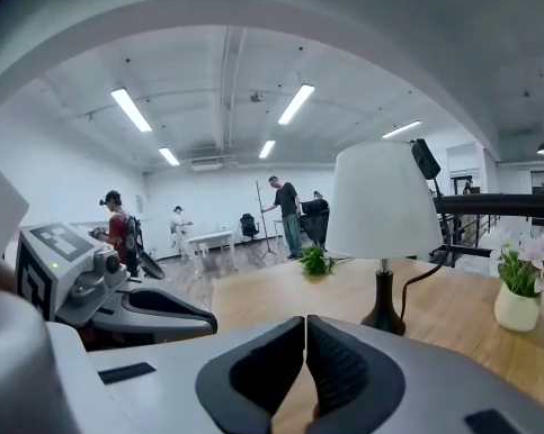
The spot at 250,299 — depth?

The camera is 1.9 ft from the spot at 250,299.

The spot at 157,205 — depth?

The camera is 19.5 ft from the spot at 157,205.

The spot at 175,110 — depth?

The camera is 11.2 ft from the spot at 175,110.

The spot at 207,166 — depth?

The camera is 19.7 ft from the spot at 207,166.

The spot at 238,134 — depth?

The camera is 17.1 ft from the spot at 238,134.

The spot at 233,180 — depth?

The camera is 20.7 ft from the spot at 233,180.

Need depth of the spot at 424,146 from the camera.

Approximately 0.6 ft.

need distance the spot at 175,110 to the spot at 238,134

Roughly 7.0 ft in a straight line.

